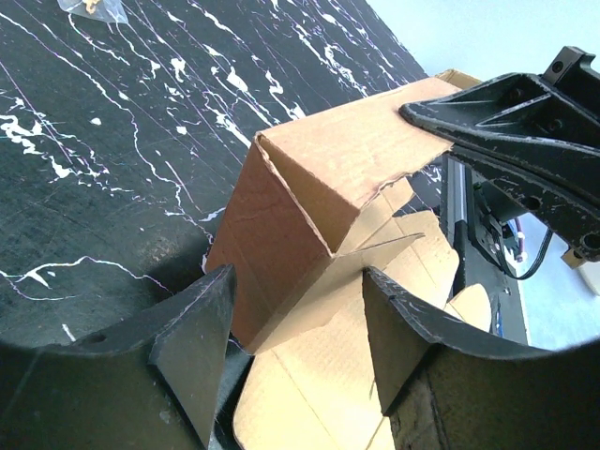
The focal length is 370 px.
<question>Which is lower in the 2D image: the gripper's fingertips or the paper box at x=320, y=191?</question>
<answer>The gripper's fingertips.</answer>
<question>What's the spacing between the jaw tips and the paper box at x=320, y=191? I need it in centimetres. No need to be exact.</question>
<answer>4 cm.</answer>
